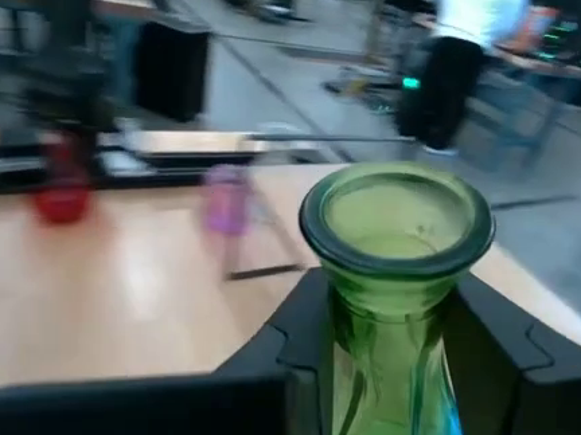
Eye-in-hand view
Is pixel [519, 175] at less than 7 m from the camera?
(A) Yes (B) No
(A)

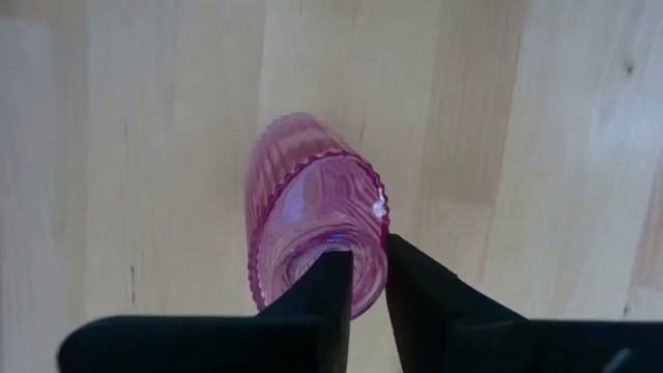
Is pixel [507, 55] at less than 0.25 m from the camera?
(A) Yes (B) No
(A)

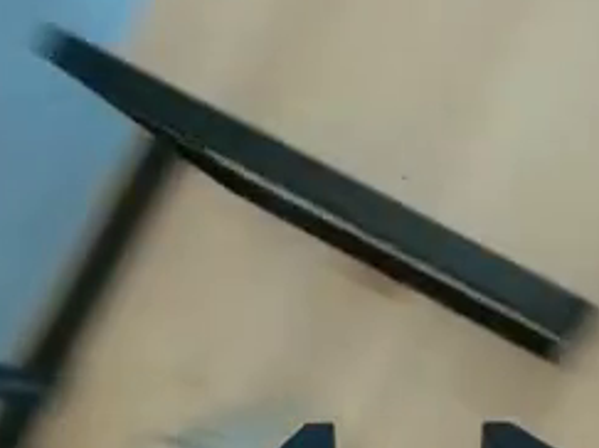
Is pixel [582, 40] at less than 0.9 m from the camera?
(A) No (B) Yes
(B)

